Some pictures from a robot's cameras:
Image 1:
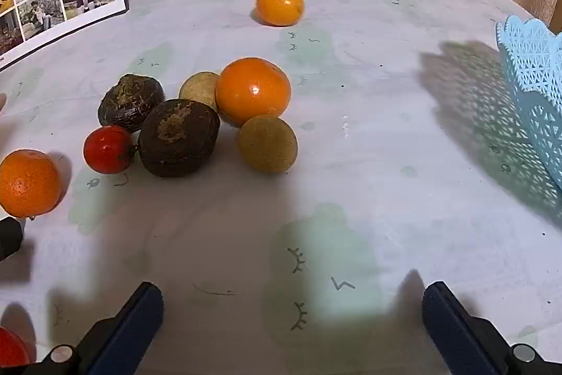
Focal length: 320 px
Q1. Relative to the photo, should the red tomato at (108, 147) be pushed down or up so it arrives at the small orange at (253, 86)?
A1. up

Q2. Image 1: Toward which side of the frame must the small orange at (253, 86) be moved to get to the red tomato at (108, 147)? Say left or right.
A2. left

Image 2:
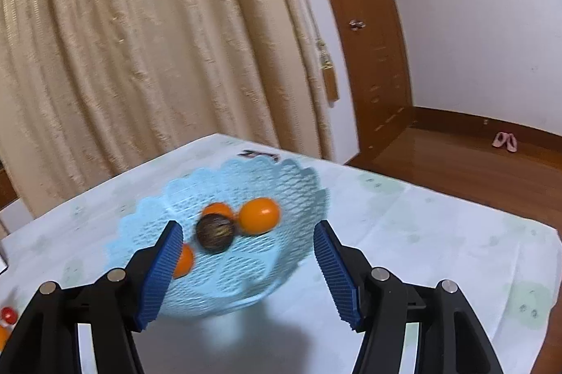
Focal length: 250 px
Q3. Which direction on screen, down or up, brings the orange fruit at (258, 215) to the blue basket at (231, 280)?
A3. down

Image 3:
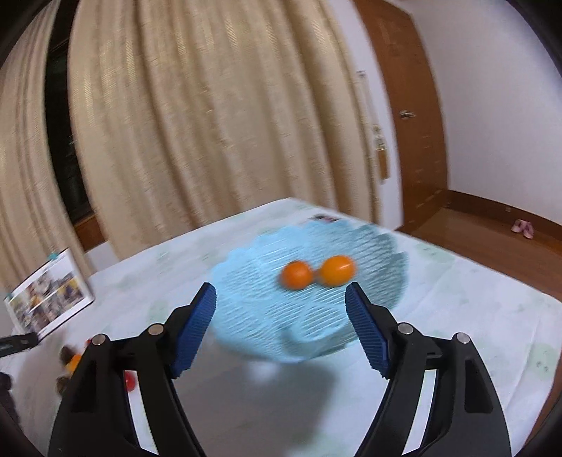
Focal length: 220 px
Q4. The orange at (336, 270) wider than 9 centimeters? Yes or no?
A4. no

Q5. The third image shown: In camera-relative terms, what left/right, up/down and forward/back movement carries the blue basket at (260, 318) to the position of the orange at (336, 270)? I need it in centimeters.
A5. 8.4 centimeters to the right, 5.4 centimeters up, 0.4 centimeters forward

